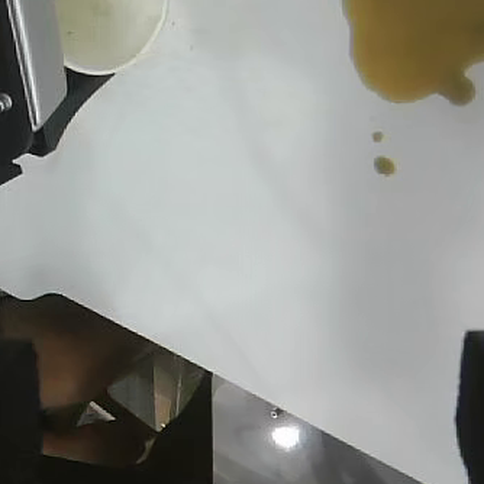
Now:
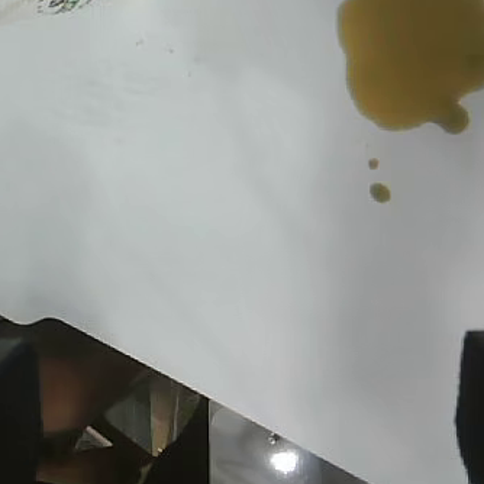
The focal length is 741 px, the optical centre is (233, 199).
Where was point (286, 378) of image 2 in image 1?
[289, 353]
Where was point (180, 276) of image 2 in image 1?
[182, 251]
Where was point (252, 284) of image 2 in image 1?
[255, 259]
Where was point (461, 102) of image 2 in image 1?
[467, 73]
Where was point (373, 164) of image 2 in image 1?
[377, 137]
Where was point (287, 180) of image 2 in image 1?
[290, 154]
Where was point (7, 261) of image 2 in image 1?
[9, 237]
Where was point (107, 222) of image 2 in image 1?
[109, 198]
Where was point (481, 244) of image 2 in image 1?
out of view
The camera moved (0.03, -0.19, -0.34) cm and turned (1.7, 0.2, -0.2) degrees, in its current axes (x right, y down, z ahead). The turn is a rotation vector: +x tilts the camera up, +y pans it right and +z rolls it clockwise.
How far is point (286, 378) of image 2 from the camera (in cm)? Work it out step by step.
In image 1: (289, 353)
Lens distortion: small
Corrected for the turn = (289, 353) rotated by (-1.7, -0.2, 0.2) degrees = (286, 376)
Disparity in y = 376 - 378 = -2 px, too small to triangulate
Depth by eye ≈ 41.3 cm
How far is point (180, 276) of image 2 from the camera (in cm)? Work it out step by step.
In image 1: (182, 251)
Lens distortion: small
Corrected for the turn = (182, 251) rotated by (-1.7, -0.2, 0.2) degrees = (179, 273)
Disparity in y = 273 - 276 = -3 px, too small to triangulate
Depth by eye ≈ 44.7 cm
